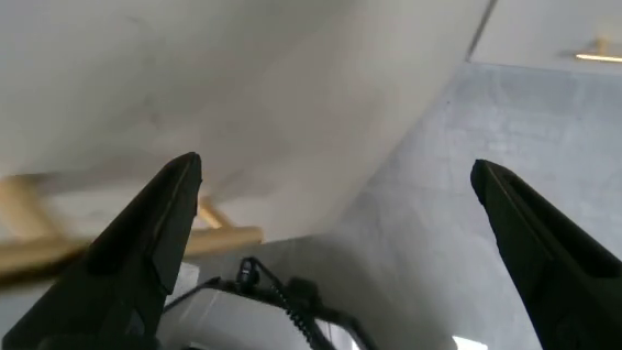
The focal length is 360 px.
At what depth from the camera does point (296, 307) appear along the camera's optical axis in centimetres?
50.9

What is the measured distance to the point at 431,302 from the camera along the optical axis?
704 millimetres

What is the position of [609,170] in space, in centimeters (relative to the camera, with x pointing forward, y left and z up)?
(66.9, -56.4, 0.9)

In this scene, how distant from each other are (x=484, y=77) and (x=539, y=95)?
0.363 ft

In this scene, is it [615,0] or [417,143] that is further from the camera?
[417,143]

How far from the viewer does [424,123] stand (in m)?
0.760

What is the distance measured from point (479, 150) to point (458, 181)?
2.98 inches

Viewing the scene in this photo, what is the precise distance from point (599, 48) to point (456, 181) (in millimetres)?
312

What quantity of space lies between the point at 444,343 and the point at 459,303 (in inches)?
3.35

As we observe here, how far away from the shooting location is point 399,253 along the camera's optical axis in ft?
2.394

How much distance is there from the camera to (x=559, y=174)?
27.02 inches

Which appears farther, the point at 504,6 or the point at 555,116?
the point at 555,116

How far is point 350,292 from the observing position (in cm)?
74.3

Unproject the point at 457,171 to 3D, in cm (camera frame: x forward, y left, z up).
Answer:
(72.9, -29.9, 0.8)

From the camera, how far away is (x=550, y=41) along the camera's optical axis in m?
0.543

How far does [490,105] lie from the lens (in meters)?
0.732

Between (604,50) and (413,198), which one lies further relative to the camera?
(413,198)

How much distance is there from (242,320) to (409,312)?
35.6 cm

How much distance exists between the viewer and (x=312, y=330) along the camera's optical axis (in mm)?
497

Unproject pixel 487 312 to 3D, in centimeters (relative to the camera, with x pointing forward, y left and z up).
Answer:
(67.9, -33.8, -26.2)

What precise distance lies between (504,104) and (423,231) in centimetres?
30.9
